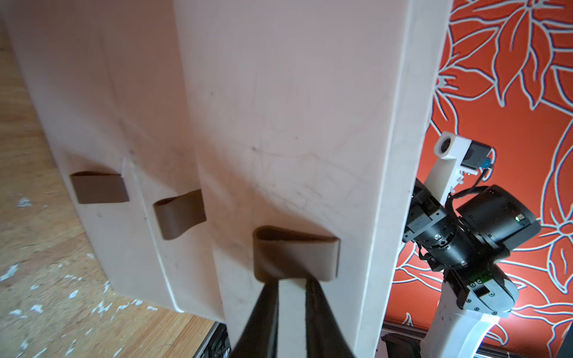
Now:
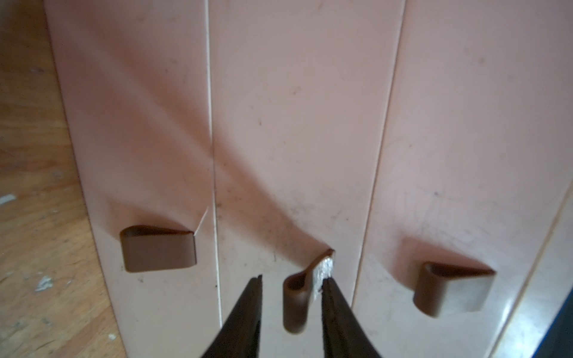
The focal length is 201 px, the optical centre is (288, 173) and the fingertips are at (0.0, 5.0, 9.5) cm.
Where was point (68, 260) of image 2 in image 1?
[43, 190]
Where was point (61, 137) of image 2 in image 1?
[25, 99]
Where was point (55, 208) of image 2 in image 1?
[26, 150]
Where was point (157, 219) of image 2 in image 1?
[98, 166]
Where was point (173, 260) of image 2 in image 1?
[110, 195]
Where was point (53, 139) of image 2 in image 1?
[18, 100]
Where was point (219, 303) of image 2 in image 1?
[151, 232]
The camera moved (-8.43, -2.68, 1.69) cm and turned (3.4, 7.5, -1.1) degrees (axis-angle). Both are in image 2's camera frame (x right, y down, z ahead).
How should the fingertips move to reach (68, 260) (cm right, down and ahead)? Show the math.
Same point in image 1: (43, 190)
Lens distortion: small
With the camera's turn undone = (43, 190) rotated by (-3.4, -7.5, 1.1) degrees = (-38, 201)
Disparity in x = -38 − 68 = -106 px
Pixels from centre = -38 − 288 = -326 px
Depth = (focal length × move right − pixels from centre × move ahead) / disparity = (201 × (-8.43) − (-326) × 1.69) / (-106) = (-1694.43 − (-550.94)) / (-106) = -1143.49 / (-106) = 10.8 cm
Right of the camera ≈ -11.9 cm
Down from the camera ≈ 4.4 cm
From the fingertips = (right, down, depth) − fingertips = (-11.9, 4.4, 10.8) − (0.0, 5.0, 9.5) = (-11.9, -0.6, 1.3) cm
Between the fingers? no
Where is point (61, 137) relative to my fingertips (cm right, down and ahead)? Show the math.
Same point in image 1: (25, 99)
Lens distortion: small
With the camera's turn undone = (25, 99) rotated by (-3.4, -7.5, 1.1) degrees = (-52, 92)
Disparity in x = -52 − 61 = -113 px
Pixels from centre = -52 − 288 = -340 px
Depth = (focal length × move right − pixels from centre × move ahead) / disparity = (201 × (-8.43) − (-340) × 1.69) / (-113) = (-1694.43 − (-574.6)) / (-113) = -1119.83 / (-113) = 9.9 cm
Right of the camera ≈ -11.3 cm
Down from the camera ≈ -1.6 cm
From the fingertips = (right, down, depth) − fingertips = (-11.3, -1.6, 9.9) − (0.0, 5.0, 9.5) = (-11.3, -6.6, 0.4) cm
Between the fingers? no
